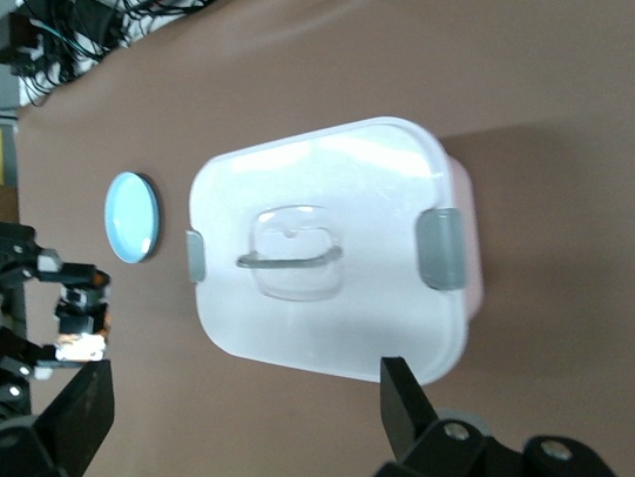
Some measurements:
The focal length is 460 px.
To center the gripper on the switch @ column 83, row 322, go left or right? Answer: left
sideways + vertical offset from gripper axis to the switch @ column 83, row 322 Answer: 154 mm left; 72 mm down
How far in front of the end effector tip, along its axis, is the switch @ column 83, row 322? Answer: 222 mm
